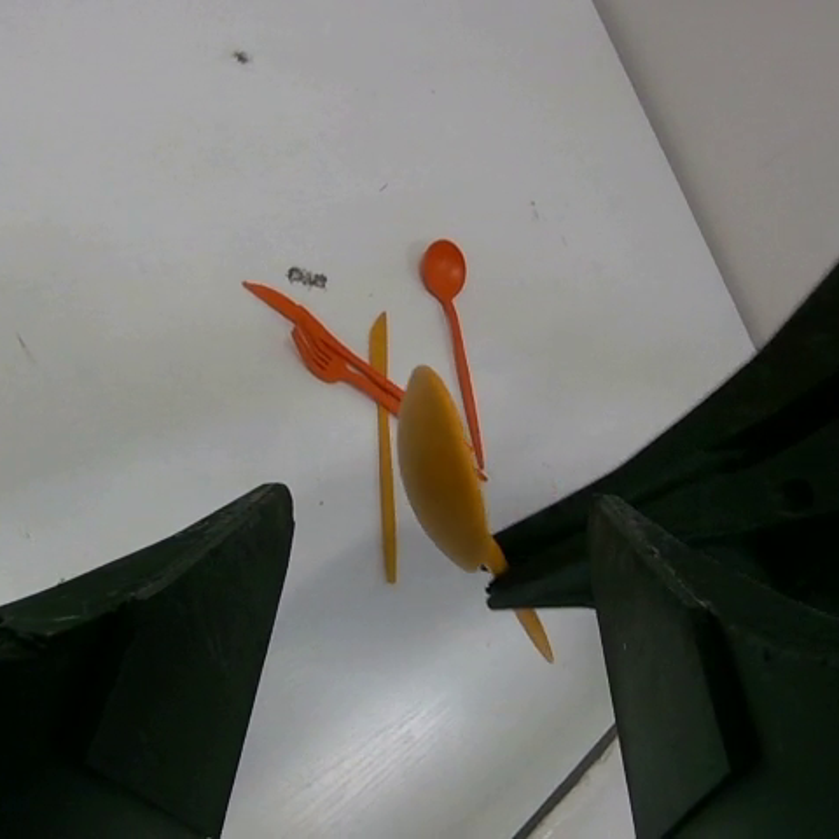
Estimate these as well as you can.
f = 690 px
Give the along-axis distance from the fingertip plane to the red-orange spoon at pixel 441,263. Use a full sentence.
The fingertips would come level with the red-orange spoon at pixel 441,263 after a forward move of 34.4 cm.

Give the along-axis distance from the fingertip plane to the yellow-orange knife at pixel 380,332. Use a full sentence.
The fingertips would come level with the yellow-orange knife at pixel 380,332 after a forward move of 27.3 cm.

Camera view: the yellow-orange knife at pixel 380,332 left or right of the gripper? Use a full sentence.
To grasp the yellow-orange knife at pixel 380,332, the jaws have to slide left.

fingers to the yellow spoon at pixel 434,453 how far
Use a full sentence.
From the fingertips, the distance to the yellow spoon at pixel 434,453 comes to 1.8 cm.

